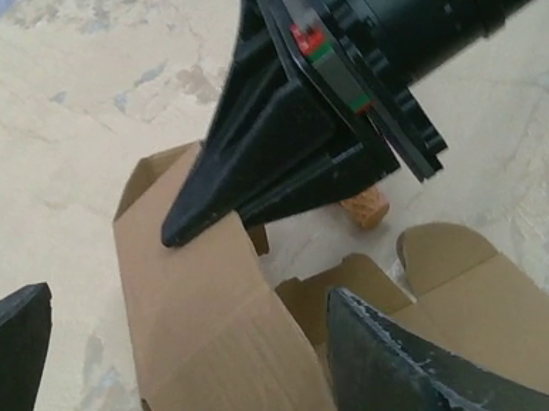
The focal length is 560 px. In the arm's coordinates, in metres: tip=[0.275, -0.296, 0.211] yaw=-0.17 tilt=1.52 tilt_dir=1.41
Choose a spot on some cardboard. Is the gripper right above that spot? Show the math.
Cardboard: pixel (231, 367)
Where the gripper would land: (221, 357)
Gap right in the image ≈ 0.003 m
Gap up in the image ≈ -0.004 m
Image right, in the arm's axes = (cos(yaw), sin(yaw)) = (cos(-0.17), sin(-0.17)) = (0.986, -0.169)
Image up, in the arm's axes = (-sin(yaw), cos(yaw)) = (0.169, 0.986)
Move = gap right · image right + gap up · image up = 0.003 · (0.986, -0.169) + (-0.004) · (0.169, 0.986) = (0.002, -0.004) m
New position = tip + move = (0.275, -0.296) + (0.002, -0.004) = (0.277, -0.300) m
Distance to move = √(0.002² + (-0.004)²) = 0.004 m
Lined up (within 0.02 m)? 0.004 < 0.02, so yes
